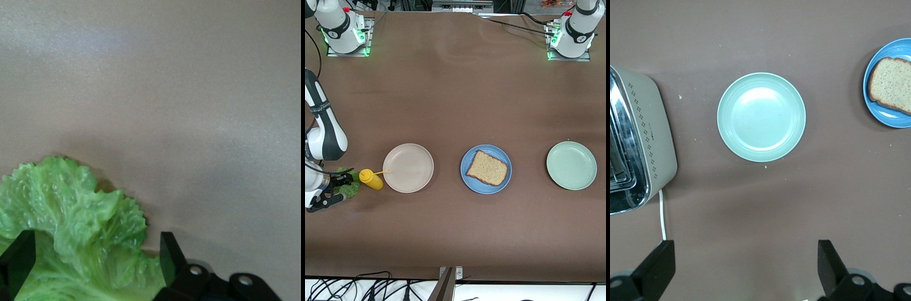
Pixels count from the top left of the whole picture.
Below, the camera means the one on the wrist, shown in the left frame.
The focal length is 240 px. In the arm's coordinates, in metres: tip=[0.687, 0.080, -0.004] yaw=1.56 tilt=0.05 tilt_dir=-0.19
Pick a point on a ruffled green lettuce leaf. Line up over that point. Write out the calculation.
Ruffled green lettuce leaf: at (71, 219)
Going straight down, the gripper lands at: (99, 239)
Error right in the picture ≈ -0.014 m
Error up in the picture ≈ 0.025 m
Picture right, in the arm's axes = (cos(yaw), sin(yaw)) = (cos(1.56), sin(1.56)) = (0.011, 1.000)
Picture up, in the arm's axes = (-sin(yaw), cos(yaw)) = (-1.000, 0.011)
Move = error right * picture right + error up * picture up = -0.014 * (0.011, 1.000) + 0.025 * (-1.000, 0.011) = (-0.025, -0.014) m
Goal = tip + move = (0.687, 0.080) + (-0.025, -0.014) = (0.662, 0.066) m
Distance to move = sqrt((-0.025)^2 + (-0.014)^2) = 0.029 m
Lined up to begin with (within 0.02 m)? 0.029 >= 0.02, so no
